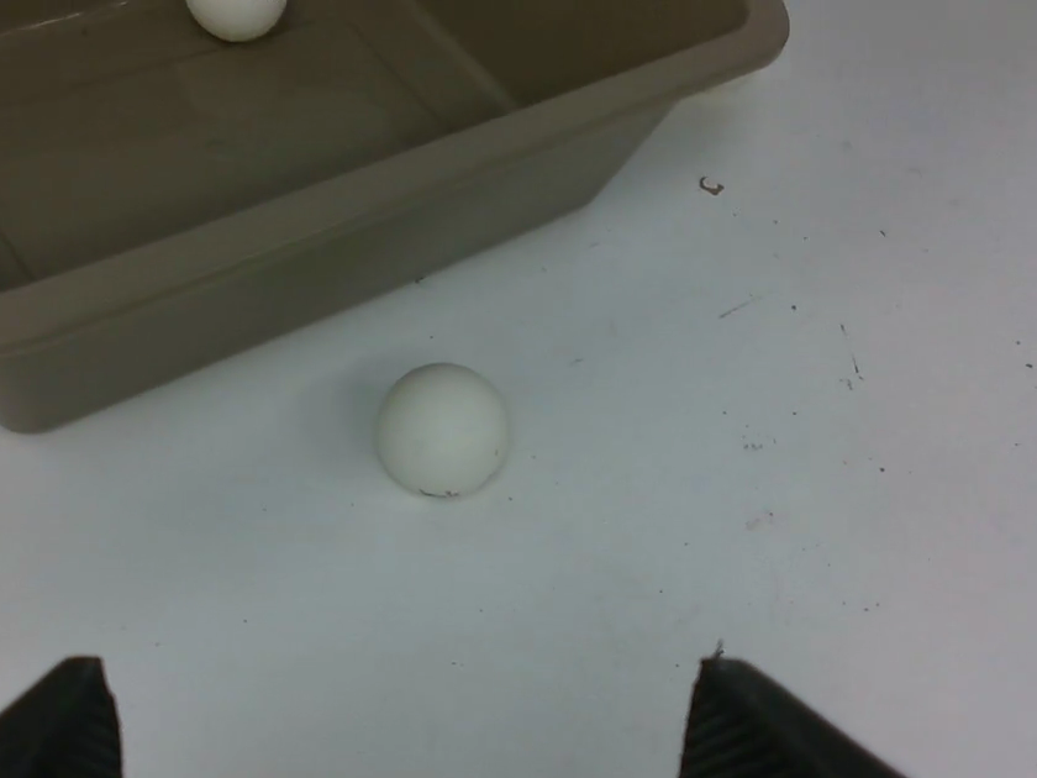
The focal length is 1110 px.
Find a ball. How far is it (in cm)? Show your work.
Pixel: (443, 434)
Edge pixels: (375, 430), (509, 430)
Apparent size = 509 − 375 = 134 px
Real size ≈ 3.9 cm
Depth = focal length × real size ÷ apparent size = 1110 × 3.9 ÷ 134 = 32.3 cm
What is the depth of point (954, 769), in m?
0.322
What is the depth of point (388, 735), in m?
0.295
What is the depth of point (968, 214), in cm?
47.0
